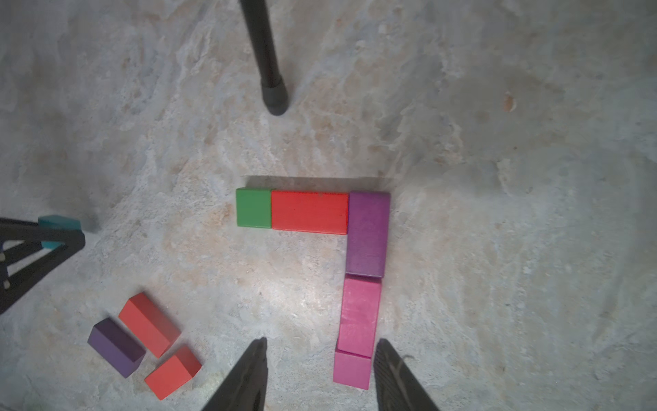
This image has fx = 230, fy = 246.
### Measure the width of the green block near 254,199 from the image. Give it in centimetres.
3.0

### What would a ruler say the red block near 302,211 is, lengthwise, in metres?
0.061

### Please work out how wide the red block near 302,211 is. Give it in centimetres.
2.9

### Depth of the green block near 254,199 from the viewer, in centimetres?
18.7

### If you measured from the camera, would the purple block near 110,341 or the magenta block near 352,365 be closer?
magenta block

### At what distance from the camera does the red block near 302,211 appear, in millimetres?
180

